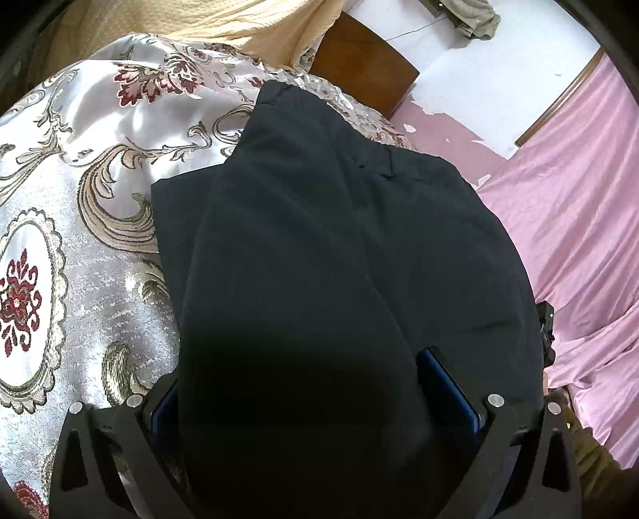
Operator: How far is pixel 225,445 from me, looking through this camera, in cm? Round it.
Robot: 6 cm
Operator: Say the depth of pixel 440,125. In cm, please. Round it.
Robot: 113 cm
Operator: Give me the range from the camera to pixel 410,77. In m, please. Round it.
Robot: 1.14 m
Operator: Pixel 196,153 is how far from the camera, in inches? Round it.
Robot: 7 in
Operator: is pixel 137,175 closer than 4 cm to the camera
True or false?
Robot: false
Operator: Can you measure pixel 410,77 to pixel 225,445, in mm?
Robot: 1887 mm
